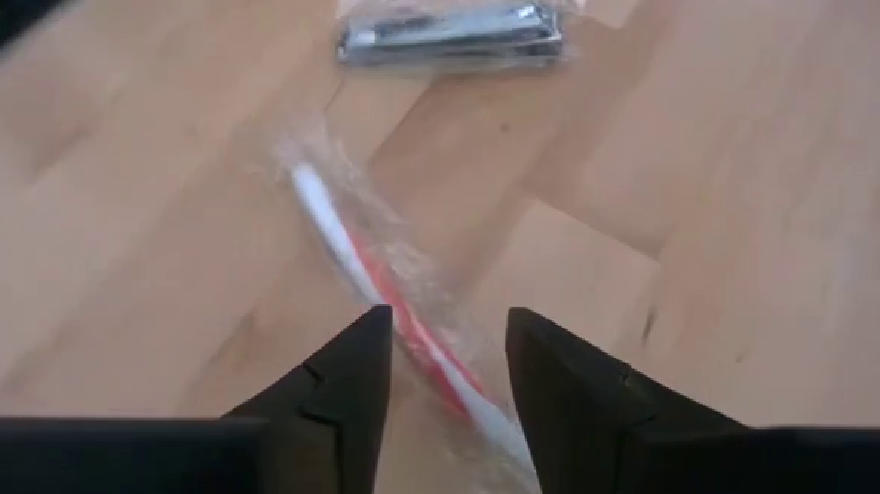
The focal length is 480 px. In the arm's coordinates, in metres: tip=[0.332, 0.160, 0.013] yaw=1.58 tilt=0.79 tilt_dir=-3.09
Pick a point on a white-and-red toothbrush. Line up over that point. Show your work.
White-and-red toothbrush: at (382, 290)
Where the gripper would land: (456, 348)
Error right in the picture ≈ -0.020 m
Error up in the picture ≈ 0.016 m
Picture right, in the arm's axes = (cos(yaw), sin(yaw)) = (cos(1.58), sin(1.58)) = (-0.009, 1.000)
Picture up, in the arm's axes = (-sin(yaw), cos(yaw)) = (-1.000, -0.009)
Move = error right · picture right + error up · picture up = -0.020 · (-0.009, 1.000) + 0.016 · (-1.000, -0.009) = (-0.016, -0.020) m
Target = tip + move = (0.332, 0.160) + (-0.016, -0.020) = (0.316, 0.140) m
Distance to move = √((-0.016)² + (-0.020)²) = 0.026 m
Lined up to begin with (within 0.02 m)? 0.026 ≥ 0.02, so no
